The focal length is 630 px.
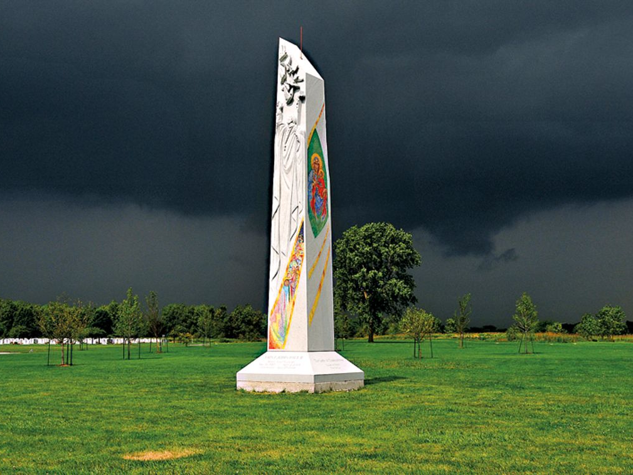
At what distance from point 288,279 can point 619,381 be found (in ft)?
44.0

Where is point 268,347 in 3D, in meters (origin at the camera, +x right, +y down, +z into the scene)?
(-1.57, 3.58, 20.39)

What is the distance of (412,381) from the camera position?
23.3 metres

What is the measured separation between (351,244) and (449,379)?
5438 cm

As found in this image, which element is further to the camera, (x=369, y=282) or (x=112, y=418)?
(x=369, y=282)

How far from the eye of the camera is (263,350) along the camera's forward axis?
2331 inches

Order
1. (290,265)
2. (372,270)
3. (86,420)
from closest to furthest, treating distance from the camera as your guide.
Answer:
(86,420) < (290,265) < (372,270)

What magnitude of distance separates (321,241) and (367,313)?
56397mm

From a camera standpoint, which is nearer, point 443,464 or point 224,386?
point 443,464

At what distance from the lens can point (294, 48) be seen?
21400mm

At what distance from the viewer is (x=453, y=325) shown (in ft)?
207

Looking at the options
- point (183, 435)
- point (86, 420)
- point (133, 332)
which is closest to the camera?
point (183, 435)

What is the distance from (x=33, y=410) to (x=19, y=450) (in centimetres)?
549

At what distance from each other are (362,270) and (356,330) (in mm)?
8462

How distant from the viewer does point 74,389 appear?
21.3 m

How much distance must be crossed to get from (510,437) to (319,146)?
12.1 m

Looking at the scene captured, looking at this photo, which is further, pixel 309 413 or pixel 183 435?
pixel 309 413

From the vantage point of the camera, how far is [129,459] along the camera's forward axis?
965cm

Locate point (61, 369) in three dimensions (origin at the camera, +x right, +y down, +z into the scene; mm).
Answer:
(-13676, 7073, 33653)

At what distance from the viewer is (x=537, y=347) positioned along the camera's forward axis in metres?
63.2

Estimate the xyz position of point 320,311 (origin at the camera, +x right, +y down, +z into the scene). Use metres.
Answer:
(0.14, 2.32, 19.75)

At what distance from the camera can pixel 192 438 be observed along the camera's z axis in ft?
37.1

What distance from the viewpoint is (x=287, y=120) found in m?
21.0
